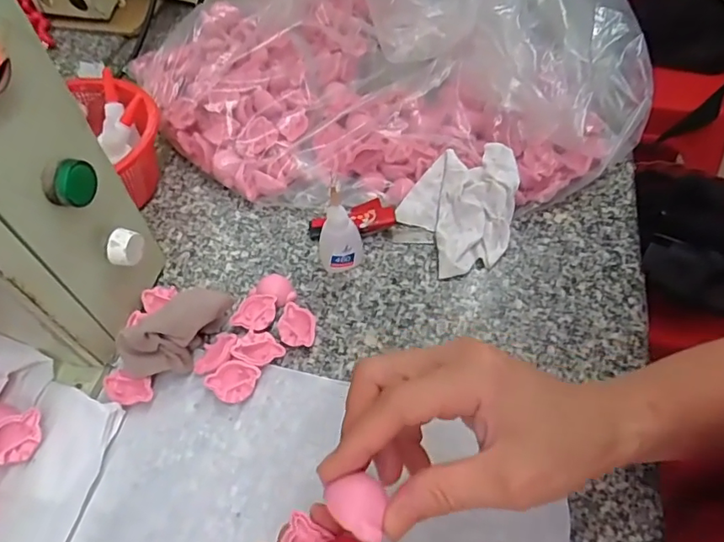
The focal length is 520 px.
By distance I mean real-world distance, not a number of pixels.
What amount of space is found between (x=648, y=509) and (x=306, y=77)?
0.451 meters

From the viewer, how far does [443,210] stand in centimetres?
44.5

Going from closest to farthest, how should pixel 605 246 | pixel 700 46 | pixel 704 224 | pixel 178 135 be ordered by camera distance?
pixel 605 246
pixel 178 135
pixel 704 224
pixel 700 46

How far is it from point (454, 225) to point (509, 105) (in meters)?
0.119

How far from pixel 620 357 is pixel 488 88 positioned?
25.9 cm

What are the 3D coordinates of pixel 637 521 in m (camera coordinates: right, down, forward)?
(0.170, 0.154, 0.321)

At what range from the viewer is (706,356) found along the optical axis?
31.5cm

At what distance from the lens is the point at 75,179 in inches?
11.93

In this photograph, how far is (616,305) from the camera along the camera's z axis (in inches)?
16.20

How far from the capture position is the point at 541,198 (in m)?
0.457

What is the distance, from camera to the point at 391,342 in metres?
0.400

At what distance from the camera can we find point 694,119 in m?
0.953

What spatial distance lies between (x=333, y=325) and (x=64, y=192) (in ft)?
0.673

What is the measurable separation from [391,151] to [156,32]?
389 mm

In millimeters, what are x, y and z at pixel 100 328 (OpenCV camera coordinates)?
(-185, 41, 369)

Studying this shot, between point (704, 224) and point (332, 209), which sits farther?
point (704, 224)

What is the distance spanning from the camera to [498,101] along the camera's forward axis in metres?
0.460

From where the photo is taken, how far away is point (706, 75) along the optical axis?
97.0 cm

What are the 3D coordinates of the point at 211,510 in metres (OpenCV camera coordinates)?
(-0.096, 0.152, 0.332)

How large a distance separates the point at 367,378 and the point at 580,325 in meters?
0.235

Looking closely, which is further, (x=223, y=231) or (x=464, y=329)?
(x=223, y=231)

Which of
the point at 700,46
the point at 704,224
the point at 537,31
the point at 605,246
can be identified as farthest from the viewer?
the point at 700,46

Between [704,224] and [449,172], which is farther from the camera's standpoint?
[704,224]
